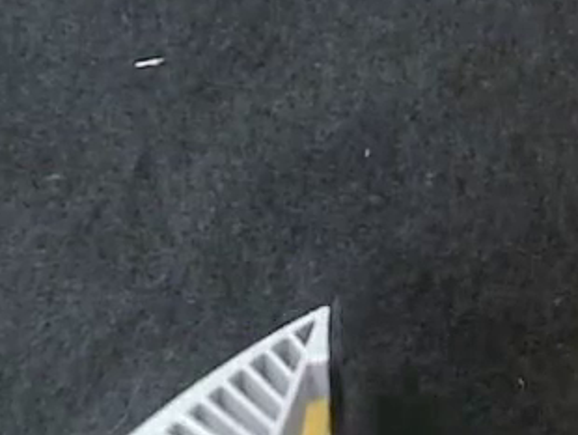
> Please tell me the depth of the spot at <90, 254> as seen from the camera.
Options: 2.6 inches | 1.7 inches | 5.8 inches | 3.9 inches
5.8 inches
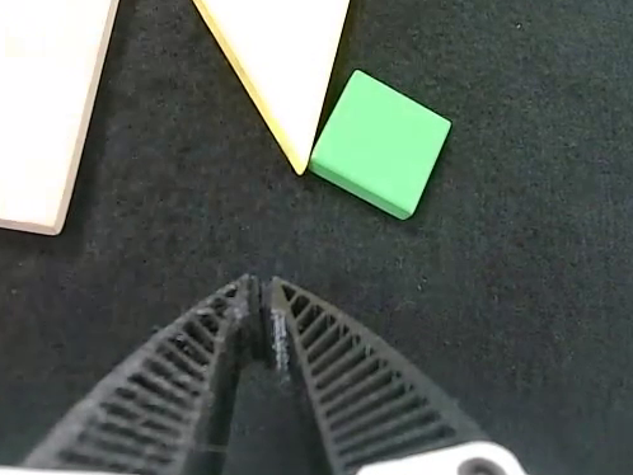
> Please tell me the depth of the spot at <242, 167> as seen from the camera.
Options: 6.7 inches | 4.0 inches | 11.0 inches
6.7 inches
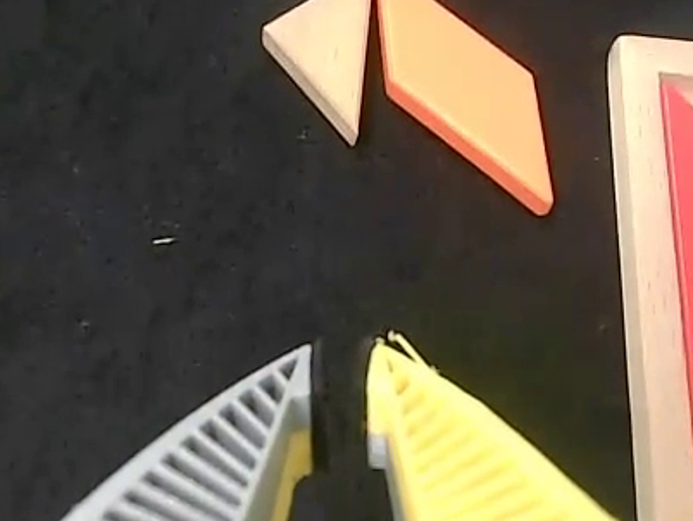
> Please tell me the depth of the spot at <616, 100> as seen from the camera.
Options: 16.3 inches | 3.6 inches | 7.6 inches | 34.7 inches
7.6 inches
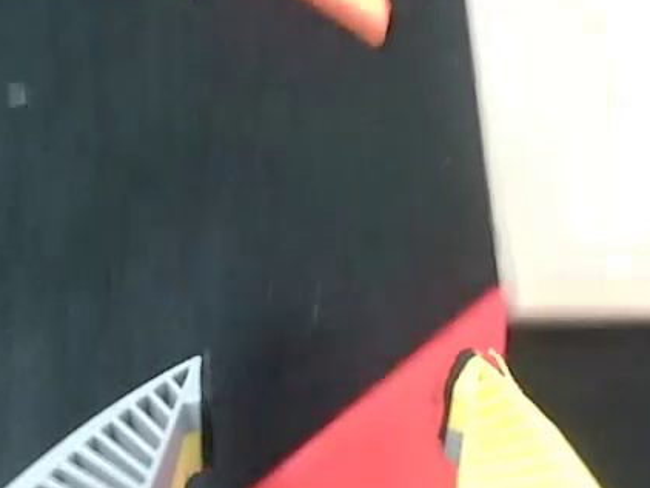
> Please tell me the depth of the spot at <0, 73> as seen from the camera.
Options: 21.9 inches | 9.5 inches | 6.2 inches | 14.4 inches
6.2 inches
